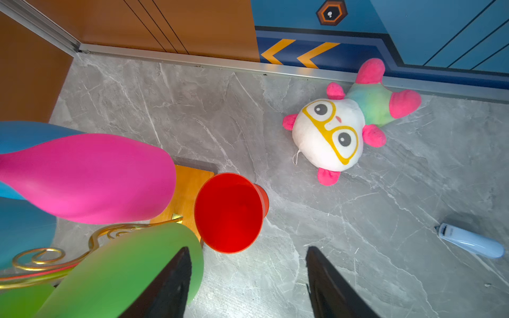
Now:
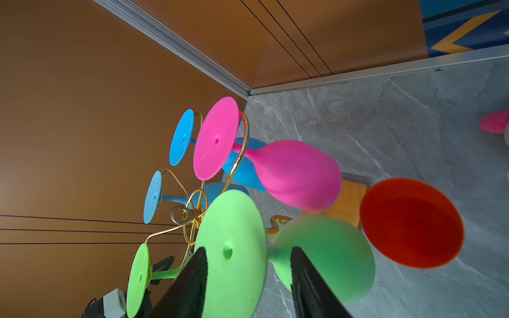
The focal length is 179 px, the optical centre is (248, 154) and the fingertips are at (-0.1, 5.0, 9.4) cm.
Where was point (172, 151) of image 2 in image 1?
out of view
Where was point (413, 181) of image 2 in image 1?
[234, 175]
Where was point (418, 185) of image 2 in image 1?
[237, 178]
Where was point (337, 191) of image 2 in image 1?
[171, 193]
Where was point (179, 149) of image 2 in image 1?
out of view
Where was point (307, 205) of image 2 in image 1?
[129, 218]
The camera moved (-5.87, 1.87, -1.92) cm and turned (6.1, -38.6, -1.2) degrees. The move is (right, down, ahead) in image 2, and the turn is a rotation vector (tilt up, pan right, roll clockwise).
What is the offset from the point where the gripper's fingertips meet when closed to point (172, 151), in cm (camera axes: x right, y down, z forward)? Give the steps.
Same point in image 1: out of view, so can't triangulate
Depth ~ 25.8 cm
Right of the camera = (x - centre x) * depth / focal length = (172 - 248) * 25.8 / 179 = -11.0 cm
Down from the camera = (y - centre y) * depth / focal length = (151 - 154) * 25.8 / 179 = -0.4 cm
Offset = (right, down, depth) - fingertips = (-11.0, -0.4, 25.8) - (-0.1, 5.0, 9.4) = (-10.9, -5.4, 16.4) cm
Would the fingertips close on that exact spot? no
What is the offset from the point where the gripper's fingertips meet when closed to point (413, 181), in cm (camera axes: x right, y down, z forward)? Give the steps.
Same point in image 1: (234, 175)
Lens distortion: small
Without the rotation = (234, 175) rotated by (-6.1, 38.6, 1.2) degrees = (370, 203)
Parallax in x = 370 - 413 = -43 px
Pixels from centre = 370 - 248 = 122 px
Depth = (focal length * move right - pixels from centre * move ahead) / parallax = (179 * (-5.87) - 122 * (-1.92)) / (-43) = (-1050.73 - (-234.24)) / (-43) = -816.49 / (-43) = 19.0 cm
Right of the camera = (x - centre x) * depth / focal length = (413 - 248) * 19.0 / 179 = 17.5 cm
Down from the camera = (y - centre y) * depth / focal length = (181 - 154) * 19.0 / 179 = 2.9 cm
Offset = (right, down, depth) - fingertips = (17.5, 2.9, 19.0) - (-0.1, 5.0, 9.4) = (17.6, -2.1, 9.6) cm
Would the fingertips close on that exact spot? no
